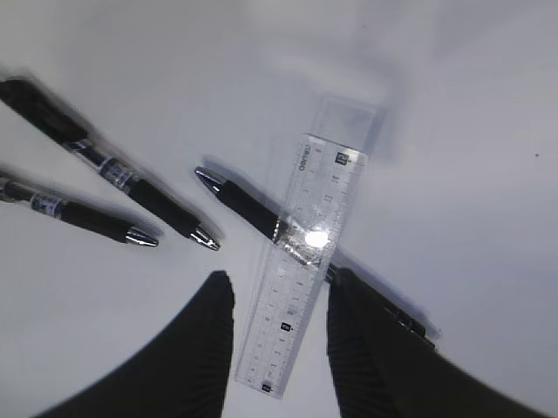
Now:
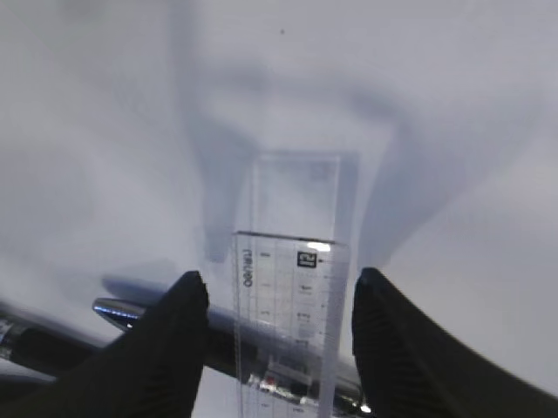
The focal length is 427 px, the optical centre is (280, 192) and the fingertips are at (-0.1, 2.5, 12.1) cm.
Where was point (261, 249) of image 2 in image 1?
[316, 147]
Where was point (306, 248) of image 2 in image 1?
[343, 151]
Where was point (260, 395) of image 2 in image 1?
[283, 253]
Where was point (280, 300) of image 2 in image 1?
[317, 183]
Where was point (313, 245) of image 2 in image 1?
[348, 150]
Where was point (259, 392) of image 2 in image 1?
[283, 251]
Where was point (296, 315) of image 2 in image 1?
[324, 196]
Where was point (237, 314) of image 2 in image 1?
[287, 190]
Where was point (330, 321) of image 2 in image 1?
[343, 204]
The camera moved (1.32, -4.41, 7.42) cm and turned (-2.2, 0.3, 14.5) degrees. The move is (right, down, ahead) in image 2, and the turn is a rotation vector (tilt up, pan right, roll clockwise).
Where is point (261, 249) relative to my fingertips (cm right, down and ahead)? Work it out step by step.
In image 1: (316, 147)
Lens distortion: small
Without the rotation = (316, 147) rotated by (2.2, -0.3, -14.5) degrees = (299, 123)
Parallax in y = 123 - 249 = -126 px
Pixels from centre = 123 - 192 = -69 px
Depth = (focal length * move down - pixels from centre * move ahead) / parallax = (427 * (-4.41) - (-69) * 7.42) / (-126) = (-1883.07 - (-511.98)) / (-126) = -1371.09 / (-126) = 10.9 cm
Right of the camera = (x - centre x) * depth / focal length = (261 - 280) * 10.9 / 427 = -0.5 cm
Down from the camera = (y - centre y) * depth / focal length = (249 - 192) * 10.9 / 427 = 1.5 cm
From the fingertips = (right, down, depth) - fingertips = (-0.5, 1.5, 10.9) - (-0.1, 2.5, 12.1) = (-0.4, -1.0, -1.2) cm
Between the fingers? maybe
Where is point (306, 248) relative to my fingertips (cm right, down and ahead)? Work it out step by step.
In image 1: (343, 151)
Lens distortion: small
Without the rotation = (343, 151) rotated by (2.2, -0.3, -14.5) degrees = (327, 120)
Parallax in y = 120 - 248 = -128 px
Pixels from centre = 120 - 192 = -72 px
Depth = (focal length * move down - pixels from centre * move ahead) / parallax = (427 * (-4.41) - (-72) * 7.42) / (-128) = (-1883.07 - (-534.24)) / (-128) = -1348.83 / (-128) = 10.5 cm
Right of the camera = (x - centre x) * depth / focal length = (306 - 280) * 10.5 / 427 = 0.6 cm
Down from the camera = (y - centre y) * depth / focal length = (248 - 192) * 10.5 / 427 = 1.4 cm
From the fingertips = (right, down, depth) - fingertips = (0.6, 1.4, 10.5) - (-0.1, 2.5, 12.1) = (0.7, -1.1, -1.6) cm
Between the fingers? maybe
